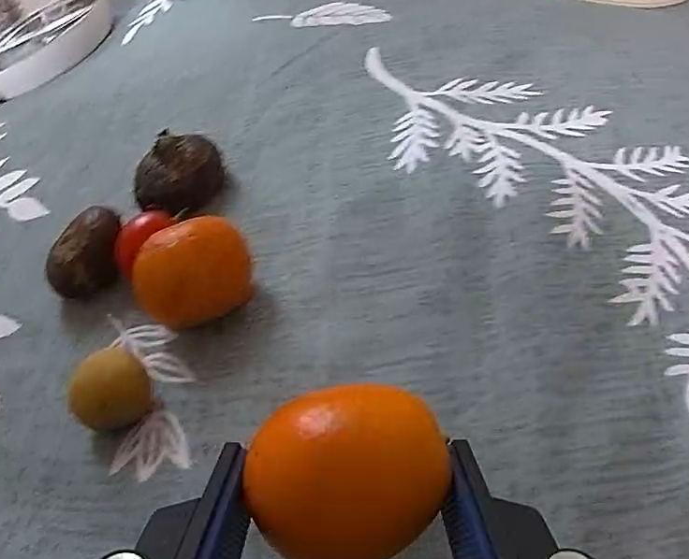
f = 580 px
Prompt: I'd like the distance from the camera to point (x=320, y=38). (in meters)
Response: about 0.326 meters

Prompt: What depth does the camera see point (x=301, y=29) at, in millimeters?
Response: about 344 millimeters

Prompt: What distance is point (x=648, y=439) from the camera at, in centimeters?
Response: about 13.1 centimeters

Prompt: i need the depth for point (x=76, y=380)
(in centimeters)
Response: about 16.4 centimeters

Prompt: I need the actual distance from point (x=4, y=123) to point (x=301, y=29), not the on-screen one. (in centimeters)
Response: about 24.4 centimeters

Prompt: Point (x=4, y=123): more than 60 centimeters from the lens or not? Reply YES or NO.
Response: NO

